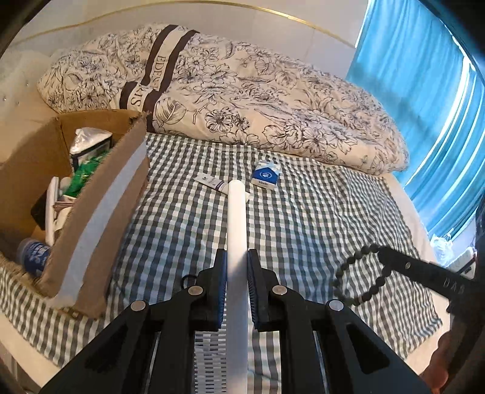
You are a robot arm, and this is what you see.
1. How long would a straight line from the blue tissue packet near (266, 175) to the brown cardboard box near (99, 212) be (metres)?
0.319 m
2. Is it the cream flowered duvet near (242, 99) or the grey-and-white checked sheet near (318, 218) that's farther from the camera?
The cream flowered duvet is more distant.
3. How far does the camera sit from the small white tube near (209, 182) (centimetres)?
36.3 cm.
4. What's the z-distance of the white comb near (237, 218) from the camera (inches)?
Roughly 4.8 in from the viewpoint.
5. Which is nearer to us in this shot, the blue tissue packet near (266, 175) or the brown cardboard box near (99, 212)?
The closer one is the brown cardboard box.
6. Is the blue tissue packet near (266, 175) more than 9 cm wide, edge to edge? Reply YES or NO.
NO
